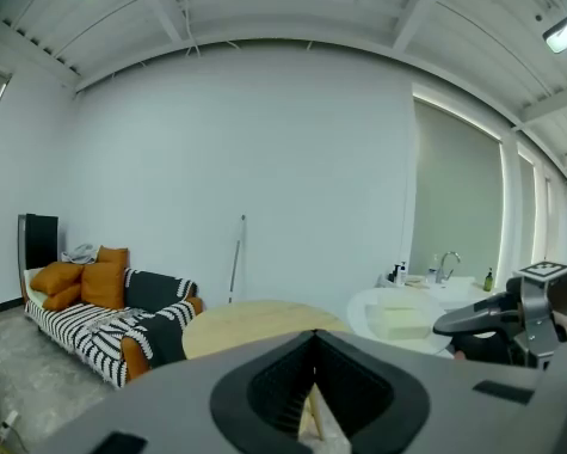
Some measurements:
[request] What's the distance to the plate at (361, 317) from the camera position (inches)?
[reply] 8.9
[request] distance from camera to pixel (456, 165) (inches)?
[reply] 45.7
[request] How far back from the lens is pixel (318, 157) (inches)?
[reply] 46.8
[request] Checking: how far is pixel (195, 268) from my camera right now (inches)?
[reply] 49.1
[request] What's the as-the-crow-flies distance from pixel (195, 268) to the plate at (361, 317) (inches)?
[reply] 50.4
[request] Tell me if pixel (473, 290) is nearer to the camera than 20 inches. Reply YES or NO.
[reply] NO
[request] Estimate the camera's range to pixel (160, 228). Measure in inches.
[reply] 50.4
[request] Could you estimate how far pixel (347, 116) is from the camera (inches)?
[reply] 46.4
